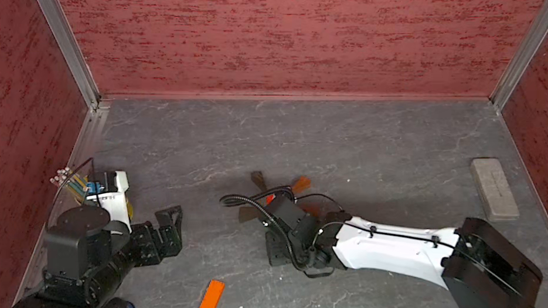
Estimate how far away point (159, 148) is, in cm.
112.1
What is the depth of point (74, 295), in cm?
47.9
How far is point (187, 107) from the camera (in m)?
1.213
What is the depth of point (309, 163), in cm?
109.1
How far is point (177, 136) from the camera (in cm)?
114.4
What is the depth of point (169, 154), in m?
1.106
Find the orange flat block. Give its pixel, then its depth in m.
(213, 293), 0.872 m
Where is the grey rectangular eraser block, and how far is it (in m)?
(488, 172), 1.037 m
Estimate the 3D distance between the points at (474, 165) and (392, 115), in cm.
25.4
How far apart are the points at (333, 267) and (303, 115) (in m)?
0.602
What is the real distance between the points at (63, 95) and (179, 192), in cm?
42.1
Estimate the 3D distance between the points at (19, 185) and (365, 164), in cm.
80.3
